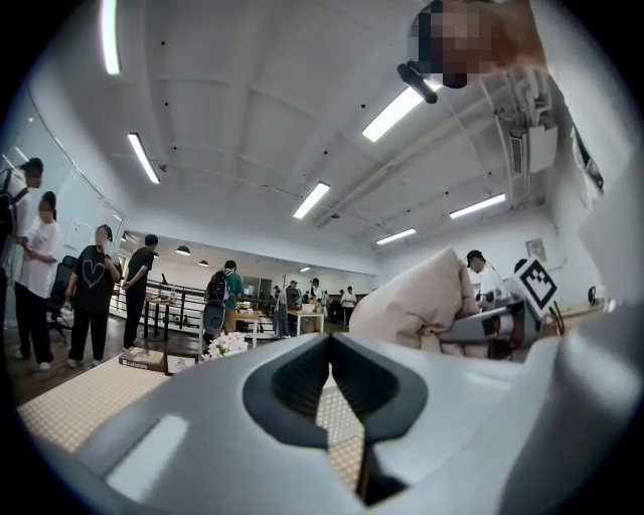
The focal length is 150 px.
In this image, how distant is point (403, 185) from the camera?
277.4 centimetres

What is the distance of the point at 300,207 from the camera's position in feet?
8.79

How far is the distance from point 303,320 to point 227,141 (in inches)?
188.21

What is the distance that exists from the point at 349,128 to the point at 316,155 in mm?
775

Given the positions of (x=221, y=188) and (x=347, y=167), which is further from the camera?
(x=221, y=188)

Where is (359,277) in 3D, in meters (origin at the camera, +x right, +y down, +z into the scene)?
(1.308, 0.767, 5.646)

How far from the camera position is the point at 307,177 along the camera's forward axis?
2.95 m

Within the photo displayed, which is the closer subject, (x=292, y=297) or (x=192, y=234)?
(x=192, y=234)

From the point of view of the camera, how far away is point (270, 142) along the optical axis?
221.6 centimetres

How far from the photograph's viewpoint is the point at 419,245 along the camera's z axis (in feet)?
14.80

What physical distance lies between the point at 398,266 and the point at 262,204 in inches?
184.79

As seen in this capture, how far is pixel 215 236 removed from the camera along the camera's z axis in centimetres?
309.6

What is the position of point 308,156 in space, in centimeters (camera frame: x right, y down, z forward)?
(-30.5, -182.7, 244.9)

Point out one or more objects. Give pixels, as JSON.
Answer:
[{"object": "garment", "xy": [417, 302]}]

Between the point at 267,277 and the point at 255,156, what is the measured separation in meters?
4.56

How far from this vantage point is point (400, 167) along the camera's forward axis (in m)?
2.27

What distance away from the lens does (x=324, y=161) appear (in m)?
2.55

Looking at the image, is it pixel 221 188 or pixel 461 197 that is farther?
pixel 221 188
